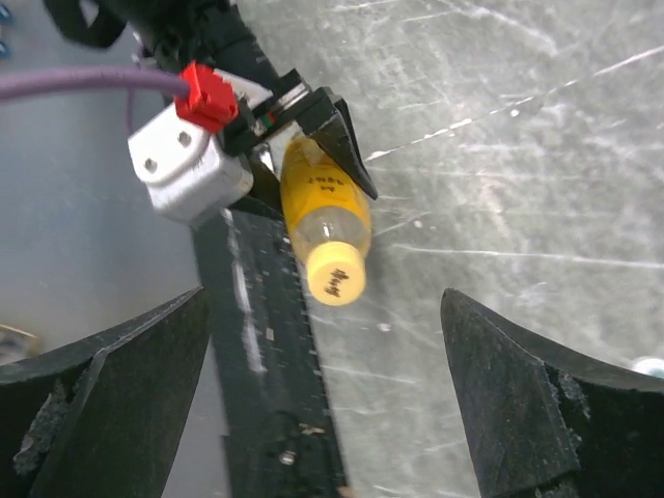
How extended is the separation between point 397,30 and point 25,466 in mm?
486

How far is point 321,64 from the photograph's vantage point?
1.544 feet

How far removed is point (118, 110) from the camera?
552mm

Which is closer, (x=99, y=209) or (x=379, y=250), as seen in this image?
(x=379, y=250)

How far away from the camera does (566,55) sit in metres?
0.389

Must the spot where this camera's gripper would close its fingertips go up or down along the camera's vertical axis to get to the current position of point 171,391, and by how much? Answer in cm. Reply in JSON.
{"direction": "down", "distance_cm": 2.2}

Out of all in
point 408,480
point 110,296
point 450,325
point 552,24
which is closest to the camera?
point 450,325

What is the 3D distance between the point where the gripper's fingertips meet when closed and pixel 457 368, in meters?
0.051

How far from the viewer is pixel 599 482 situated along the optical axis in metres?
0.061

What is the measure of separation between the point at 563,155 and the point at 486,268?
0.417 ft

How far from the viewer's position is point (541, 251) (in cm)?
36.7

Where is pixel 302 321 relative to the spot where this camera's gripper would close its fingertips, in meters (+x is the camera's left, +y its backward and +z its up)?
(0.033, -0.274, -0.058)

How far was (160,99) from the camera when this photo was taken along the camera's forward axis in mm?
531

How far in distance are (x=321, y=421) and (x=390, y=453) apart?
0.237 feet

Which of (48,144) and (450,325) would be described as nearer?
(450,325)

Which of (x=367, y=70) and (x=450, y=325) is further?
(x=367, y=70)

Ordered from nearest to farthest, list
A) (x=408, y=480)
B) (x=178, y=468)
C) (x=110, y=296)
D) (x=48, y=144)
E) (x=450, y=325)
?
(x=450, y=325) → (x=408, y=480) → (x=178, y=468) → (x=110, y=296) → (x=48, y=144)

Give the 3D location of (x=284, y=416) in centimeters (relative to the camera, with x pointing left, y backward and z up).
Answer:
(5.5, -40.9, -17.0)

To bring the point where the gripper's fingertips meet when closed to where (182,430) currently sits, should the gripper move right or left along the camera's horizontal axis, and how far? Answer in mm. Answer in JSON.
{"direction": "left", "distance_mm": 42}

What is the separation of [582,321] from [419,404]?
0.160 meters

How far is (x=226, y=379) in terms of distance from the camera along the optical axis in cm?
43.4

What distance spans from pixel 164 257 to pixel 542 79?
0.452m

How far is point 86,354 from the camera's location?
86mm

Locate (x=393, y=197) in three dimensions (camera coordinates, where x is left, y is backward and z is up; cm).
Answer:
(-5.5, -41.7, 5.0)

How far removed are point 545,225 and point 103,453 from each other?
37.7 centimetres

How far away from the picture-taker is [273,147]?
0.472 metres

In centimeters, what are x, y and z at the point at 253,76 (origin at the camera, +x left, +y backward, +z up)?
(4.8, -23.0, 9.7)
